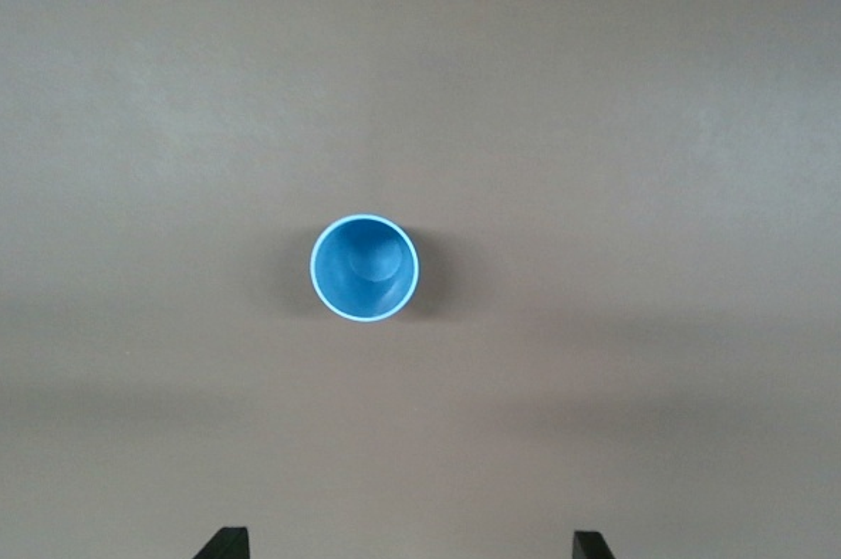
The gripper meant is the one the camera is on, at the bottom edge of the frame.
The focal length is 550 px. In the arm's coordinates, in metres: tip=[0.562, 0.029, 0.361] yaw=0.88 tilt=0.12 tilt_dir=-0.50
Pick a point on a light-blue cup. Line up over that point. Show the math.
Light-blue cup: at (365, 268)
Where the gripper would land: (428, 318)
Gap right in the picture ≈ -0.056 m
Gap up in the picture ≈ 0.047 m
Picture right, in the arm's axes = (cos(yaw), sin(yaw)) = (cos(0.88), sin(0.88)) = (0.637, 0.771)
Picture up, in the arm's axes = (-sin(yaw), cos(yaw)) = (-0.771, 0.637)
Move = gap right × picture right + gap up × picture up = -0.056 × (0.637, 0.771) + 0.047 × (-0.771, 0.637) = (-0.072, -0.013) m
Goal = tip + move = (0.562, 0.029) + (-0.072, -0.013) = (0.490, 0.016) m
Length of the move = √((-0.072)² + (-0.013)²) = 0.073 m
Lined up before moving (within 0.02 m)? 0.073 ≥ 0.02, so no
